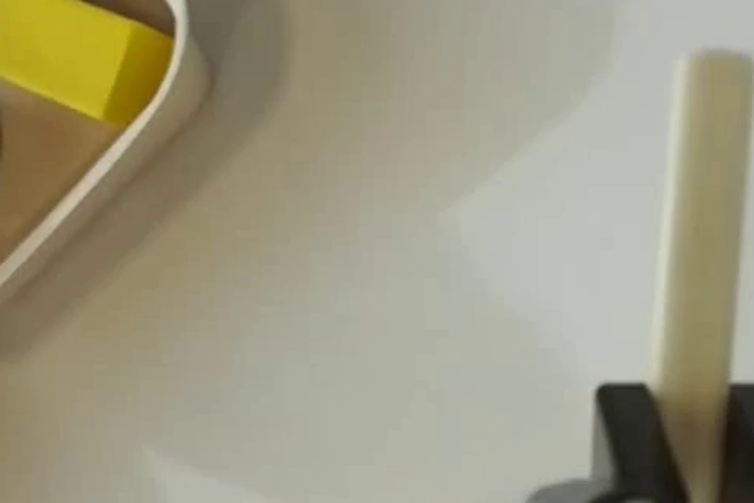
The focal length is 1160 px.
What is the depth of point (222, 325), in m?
0.350
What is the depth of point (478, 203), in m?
0.320
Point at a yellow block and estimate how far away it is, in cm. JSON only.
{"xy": [43, 40], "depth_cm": 33.9}
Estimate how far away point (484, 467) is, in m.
0.315
